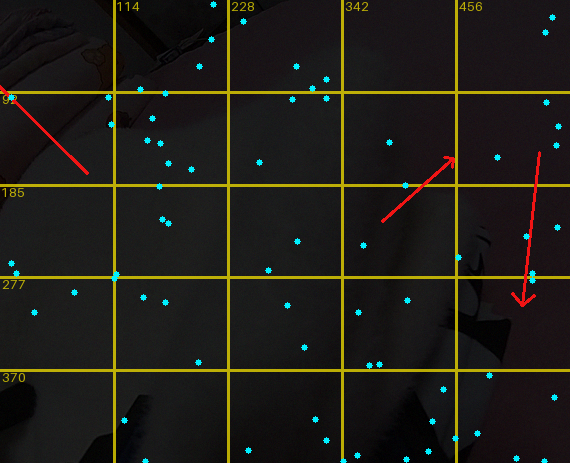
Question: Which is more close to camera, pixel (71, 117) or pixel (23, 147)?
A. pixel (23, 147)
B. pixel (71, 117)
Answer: A. pixel (23, 147)

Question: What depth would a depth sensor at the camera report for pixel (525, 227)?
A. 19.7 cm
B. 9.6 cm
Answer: A. 19.7 cm

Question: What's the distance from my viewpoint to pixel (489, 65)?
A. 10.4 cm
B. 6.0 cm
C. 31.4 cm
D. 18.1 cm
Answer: C. 31.4 cm

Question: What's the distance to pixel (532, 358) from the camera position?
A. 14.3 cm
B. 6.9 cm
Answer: A. 14.3 cm

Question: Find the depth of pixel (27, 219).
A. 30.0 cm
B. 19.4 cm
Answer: B. 19.4 cm

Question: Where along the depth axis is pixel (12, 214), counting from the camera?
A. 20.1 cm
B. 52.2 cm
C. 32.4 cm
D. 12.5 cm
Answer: A. 20.1 cm

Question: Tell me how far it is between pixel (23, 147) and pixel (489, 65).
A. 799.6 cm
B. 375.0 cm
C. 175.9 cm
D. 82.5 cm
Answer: D. 82.5 cm

